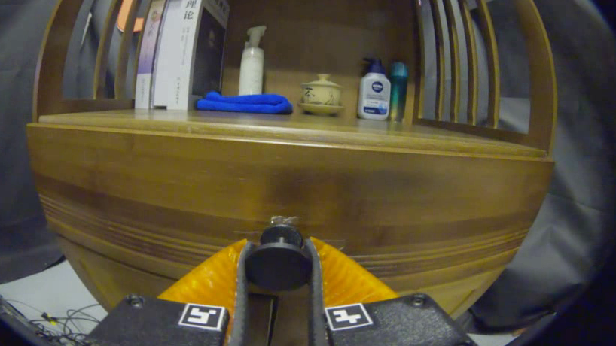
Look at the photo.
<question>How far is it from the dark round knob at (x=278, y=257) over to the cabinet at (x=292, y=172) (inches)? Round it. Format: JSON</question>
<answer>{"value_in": 2}</answer>
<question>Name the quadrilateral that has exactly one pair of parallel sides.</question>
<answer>A trapezoid (trapezium)</answer>
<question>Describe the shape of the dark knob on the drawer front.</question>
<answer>The dark knob is round, with a flat, disc-like face.</answer>
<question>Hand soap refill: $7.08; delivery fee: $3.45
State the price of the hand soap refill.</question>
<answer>$7.08</answer>
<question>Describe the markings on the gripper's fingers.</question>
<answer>Each finger has a square black-and-white marker on it.</answer>
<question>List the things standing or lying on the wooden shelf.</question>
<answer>There are books, a white pump bottle, a folded blue cloth, a lidded cup on a saucer, a white and blue bottle, and a teal container.</answer>
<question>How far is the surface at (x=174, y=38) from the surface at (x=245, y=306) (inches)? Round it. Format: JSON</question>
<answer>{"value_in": 15}</answer>
